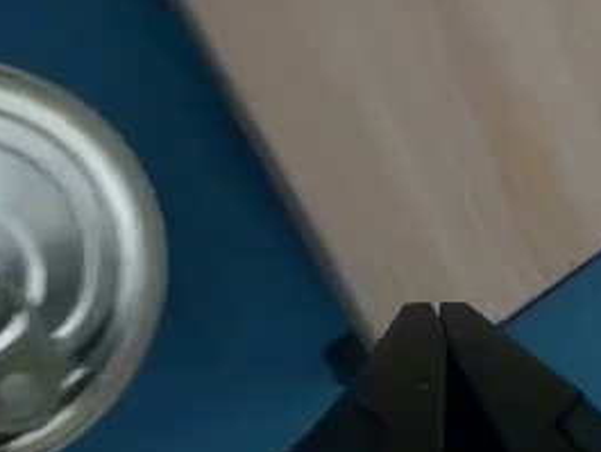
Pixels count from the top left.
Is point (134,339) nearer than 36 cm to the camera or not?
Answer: Yes.
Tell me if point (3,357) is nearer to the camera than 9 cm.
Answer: No.
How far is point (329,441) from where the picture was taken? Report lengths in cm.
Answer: ~6.4 cm.
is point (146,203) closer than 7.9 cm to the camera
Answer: No.
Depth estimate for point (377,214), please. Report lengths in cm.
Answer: ~18.1 cm.
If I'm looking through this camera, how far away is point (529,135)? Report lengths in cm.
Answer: ~19.6 cm.
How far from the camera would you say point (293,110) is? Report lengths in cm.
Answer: ~17.8 cm.
